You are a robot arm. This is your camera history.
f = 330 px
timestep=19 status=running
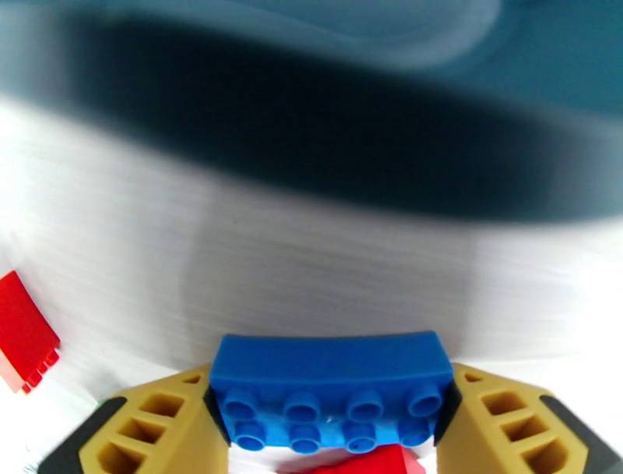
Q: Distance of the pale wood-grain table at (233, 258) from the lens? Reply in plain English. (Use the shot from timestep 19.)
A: From the lens, the pale wood-grain table at (233, 258) is about 8 cm away.
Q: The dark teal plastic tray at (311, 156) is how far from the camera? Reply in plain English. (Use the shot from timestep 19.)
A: The depth at the dark teal plastic tray at (311, 156) is 7 cm.
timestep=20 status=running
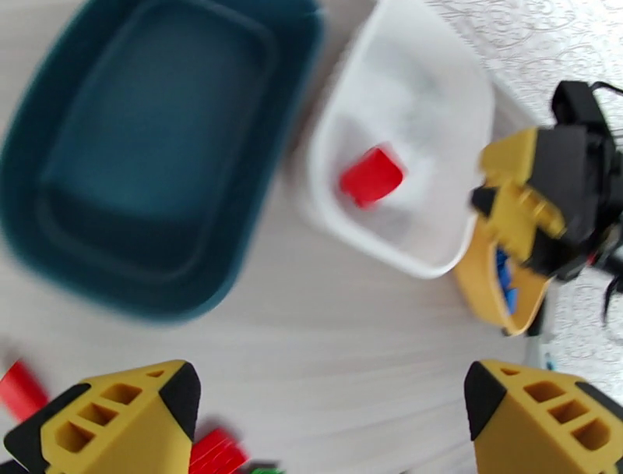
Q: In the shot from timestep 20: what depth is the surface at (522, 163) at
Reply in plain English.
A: The surface at (522, 163) is at a depth of 14 cm.
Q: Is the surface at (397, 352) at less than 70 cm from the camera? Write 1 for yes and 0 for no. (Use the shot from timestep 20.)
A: 1
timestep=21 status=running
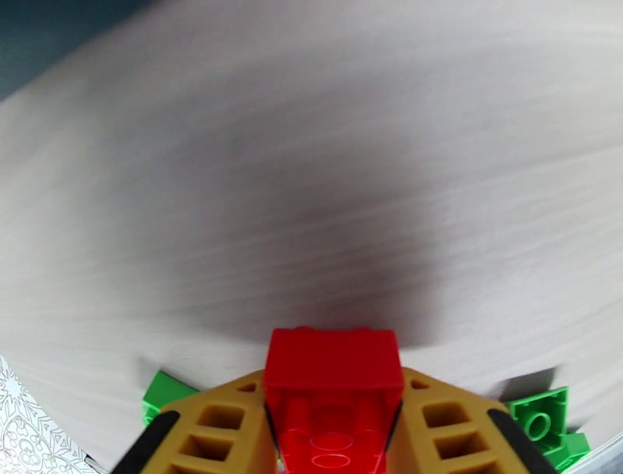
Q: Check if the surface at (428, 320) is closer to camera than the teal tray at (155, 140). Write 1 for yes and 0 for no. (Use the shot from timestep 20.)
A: 0
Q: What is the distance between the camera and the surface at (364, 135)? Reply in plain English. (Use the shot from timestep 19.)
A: The surface at (364, 135) appears at a camera distance of 7 cm.
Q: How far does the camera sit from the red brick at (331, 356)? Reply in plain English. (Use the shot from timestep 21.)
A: From where the picture was taken, the red brick at (331, 356) is about 7 cm away.
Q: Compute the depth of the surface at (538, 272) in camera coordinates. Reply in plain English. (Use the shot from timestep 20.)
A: Along the camera's viewing axis, the surface at (538, 272) is 20 cm out.
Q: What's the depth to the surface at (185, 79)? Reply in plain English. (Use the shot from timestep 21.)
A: In camera coordinates, the surface at (185, 79) has a depth of 7 cm.
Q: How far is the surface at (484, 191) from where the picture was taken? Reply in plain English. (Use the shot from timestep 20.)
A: In camera coordinates, the surface at (484, 191) has a depth of 22 cm.
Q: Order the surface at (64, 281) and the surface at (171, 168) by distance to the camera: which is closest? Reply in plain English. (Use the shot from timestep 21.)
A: Between the surface at (64, 281) and the surface at (171, 168), the one more in the foreground is the surface at (171, 168).
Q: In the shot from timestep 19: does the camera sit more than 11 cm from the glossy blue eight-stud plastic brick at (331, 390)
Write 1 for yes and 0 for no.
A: 0
